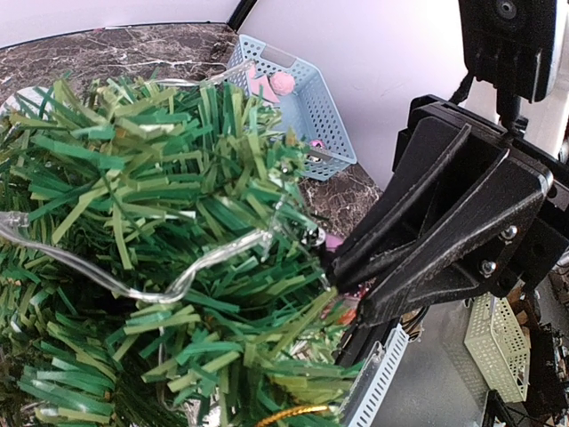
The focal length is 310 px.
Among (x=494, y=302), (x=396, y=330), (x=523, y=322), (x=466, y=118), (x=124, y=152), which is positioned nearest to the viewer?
(x=124, y=152)

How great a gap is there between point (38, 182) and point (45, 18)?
1.868 ft

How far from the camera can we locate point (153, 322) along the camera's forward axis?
0.070 m

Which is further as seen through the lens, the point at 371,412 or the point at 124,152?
the point at 371,412

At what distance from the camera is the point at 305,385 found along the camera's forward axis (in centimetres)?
6.3

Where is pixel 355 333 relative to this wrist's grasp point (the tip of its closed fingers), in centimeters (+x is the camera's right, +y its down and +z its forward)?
(11.8, 12.9, 34.7)

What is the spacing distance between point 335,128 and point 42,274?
0.563 meters

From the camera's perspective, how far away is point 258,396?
0.066 meters

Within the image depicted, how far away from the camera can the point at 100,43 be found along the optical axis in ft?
1.430

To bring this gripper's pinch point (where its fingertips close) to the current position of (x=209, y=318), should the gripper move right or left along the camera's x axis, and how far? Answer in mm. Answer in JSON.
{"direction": "left", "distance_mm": 21}

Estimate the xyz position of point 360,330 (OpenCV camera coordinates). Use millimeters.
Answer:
(131, 182, 446)

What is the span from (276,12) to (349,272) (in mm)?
834

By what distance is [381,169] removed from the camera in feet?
2.458

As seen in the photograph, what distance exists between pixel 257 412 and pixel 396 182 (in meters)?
0.088

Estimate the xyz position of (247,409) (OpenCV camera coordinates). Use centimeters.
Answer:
(-0.7, 4.7, 6.3)

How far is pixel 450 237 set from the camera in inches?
3.46

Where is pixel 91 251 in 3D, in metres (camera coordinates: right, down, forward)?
(-0.055, 0.011, 0.078)

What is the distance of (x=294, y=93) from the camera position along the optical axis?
68.4 cm

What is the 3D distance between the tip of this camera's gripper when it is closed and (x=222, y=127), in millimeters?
88

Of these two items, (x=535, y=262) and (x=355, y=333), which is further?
(x=355, y=333)

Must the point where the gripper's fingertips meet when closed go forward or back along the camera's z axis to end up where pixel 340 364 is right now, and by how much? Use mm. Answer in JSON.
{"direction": "forward", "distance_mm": 300}

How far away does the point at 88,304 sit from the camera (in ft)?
0.271

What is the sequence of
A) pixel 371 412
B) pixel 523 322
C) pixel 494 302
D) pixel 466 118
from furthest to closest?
pixel 523 322 > pixel 494 302 > pixel 371 412 > pixel 466 118

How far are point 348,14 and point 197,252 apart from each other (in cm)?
74.5

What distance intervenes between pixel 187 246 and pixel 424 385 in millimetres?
569

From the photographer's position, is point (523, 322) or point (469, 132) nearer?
point (469, 132)

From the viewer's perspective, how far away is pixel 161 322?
7.1cm
